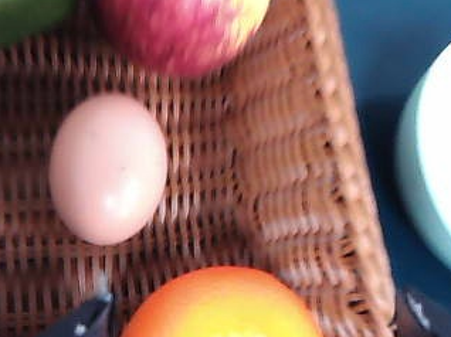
Prompt: What's the distance to the egg at (109, 156) from the camera position (centimeters)?
Response: 24 cm

Prompt: width of the egg at (109, 156) (centimeters)?
Response: 4 cm

